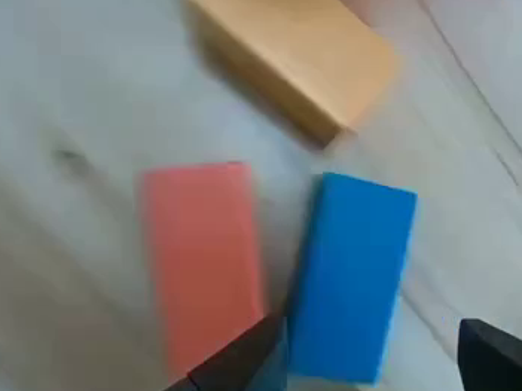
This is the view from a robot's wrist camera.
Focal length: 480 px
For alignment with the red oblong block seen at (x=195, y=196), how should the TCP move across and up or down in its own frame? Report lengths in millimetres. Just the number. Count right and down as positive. (-49, -22)
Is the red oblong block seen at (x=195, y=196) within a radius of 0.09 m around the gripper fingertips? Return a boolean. true
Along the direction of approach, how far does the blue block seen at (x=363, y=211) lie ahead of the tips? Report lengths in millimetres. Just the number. 46
